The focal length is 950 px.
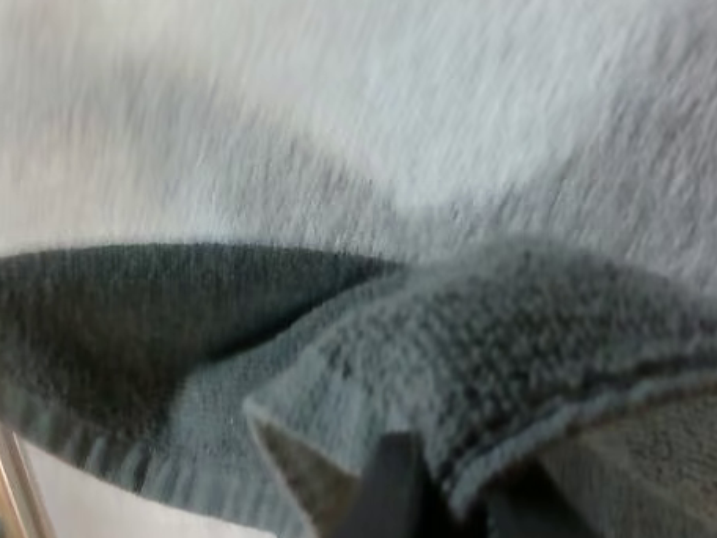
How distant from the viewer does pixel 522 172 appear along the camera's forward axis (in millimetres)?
256

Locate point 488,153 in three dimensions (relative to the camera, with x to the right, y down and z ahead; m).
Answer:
(0.036, -0.032, 0.263)

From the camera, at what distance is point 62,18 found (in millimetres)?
413

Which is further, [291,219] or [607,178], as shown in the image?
[291,219]

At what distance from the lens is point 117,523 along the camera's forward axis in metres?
0.528

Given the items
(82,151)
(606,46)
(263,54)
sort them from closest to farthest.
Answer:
1. (606,46)
2. (263,54)
3. (82,151)

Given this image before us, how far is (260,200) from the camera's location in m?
0.347

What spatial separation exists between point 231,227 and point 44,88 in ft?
0.449

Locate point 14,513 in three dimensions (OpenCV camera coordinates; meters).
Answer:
(-0.213, 0.153, 0.614)

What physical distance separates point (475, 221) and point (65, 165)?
0.244 meters

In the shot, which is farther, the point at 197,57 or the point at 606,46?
the point at 197,57

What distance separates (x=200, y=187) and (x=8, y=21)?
14.8 centimetres

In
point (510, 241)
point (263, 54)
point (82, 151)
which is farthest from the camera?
point (82, 151)

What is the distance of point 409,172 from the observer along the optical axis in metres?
0.288

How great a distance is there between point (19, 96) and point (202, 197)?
0.141 meters

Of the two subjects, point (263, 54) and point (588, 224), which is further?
point (263, 54)

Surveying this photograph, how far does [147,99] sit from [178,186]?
0.036 metres

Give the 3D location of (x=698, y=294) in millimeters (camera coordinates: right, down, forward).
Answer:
(81, 6, 225)

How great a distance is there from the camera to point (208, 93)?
0.352 metres

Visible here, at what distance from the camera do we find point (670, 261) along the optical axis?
0.230m

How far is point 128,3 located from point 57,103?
83 millimetres

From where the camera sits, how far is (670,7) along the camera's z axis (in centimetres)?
21.4

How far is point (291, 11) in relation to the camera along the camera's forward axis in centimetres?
30.7
